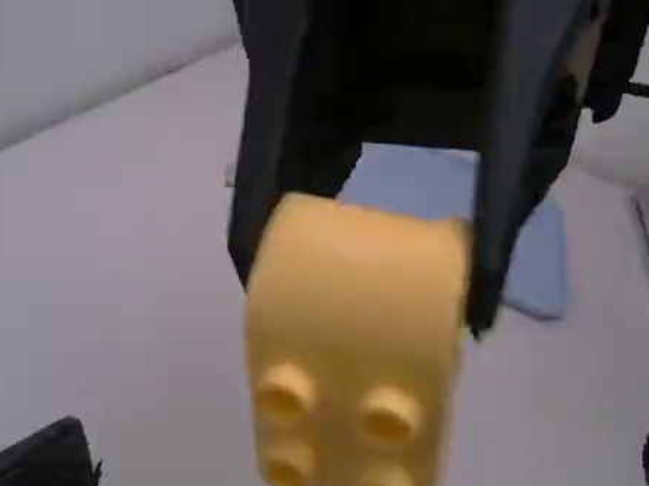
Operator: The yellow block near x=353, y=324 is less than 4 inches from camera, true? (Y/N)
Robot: Y
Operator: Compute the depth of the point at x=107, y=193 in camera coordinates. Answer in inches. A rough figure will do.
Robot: 21 inches
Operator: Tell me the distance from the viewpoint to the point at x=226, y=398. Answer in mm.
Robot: 395 millimetres
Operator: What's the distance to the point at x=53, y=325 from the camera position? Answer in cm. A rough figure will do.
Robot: 41 centimetres
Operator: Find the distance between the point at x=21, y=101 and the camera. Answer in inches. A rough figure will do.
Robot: 23 inches
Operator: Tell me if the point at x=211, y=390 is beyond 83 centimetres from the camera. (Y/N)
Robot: N
